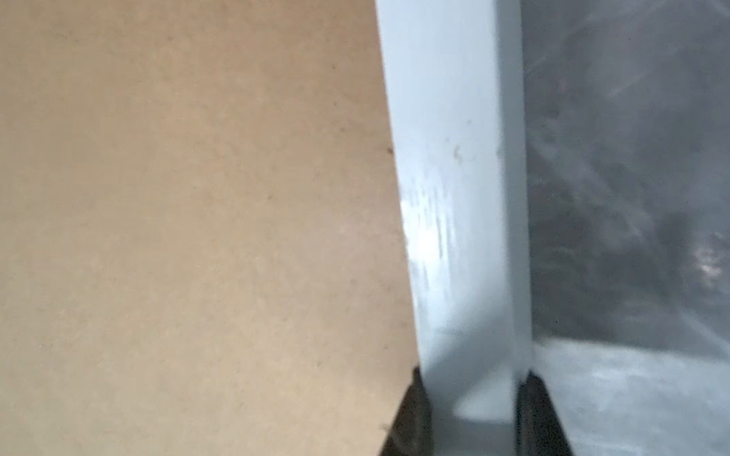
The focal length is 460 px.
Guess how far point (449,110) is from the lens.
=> Roughly 6.5 cm
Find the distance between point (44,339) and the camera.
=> Roughly 17.7 cm
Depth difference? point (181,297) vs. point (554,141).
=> Roughly 5.8 cm
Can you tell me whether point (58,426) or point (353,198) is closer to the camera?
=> Point (353,198)
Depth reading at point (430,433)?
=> Roughly 8.4 cm
